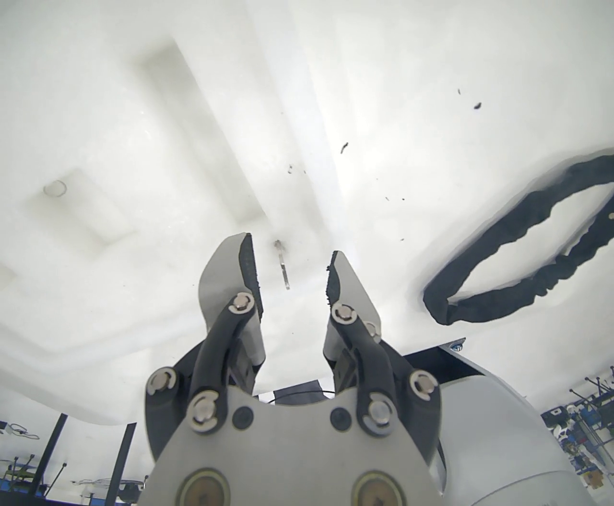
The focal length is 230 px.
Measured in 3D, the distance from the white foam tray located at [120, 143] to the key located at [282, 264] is 14 cm.
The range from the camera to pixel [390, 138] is 15 cm.
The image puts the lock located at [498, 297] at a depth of 26 cm.
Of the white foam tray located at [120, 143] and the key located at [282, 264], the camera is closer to the white foam tray.
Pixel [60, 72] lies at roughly 10 cm from the camera.
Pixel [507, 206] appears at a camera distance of 19 cm.
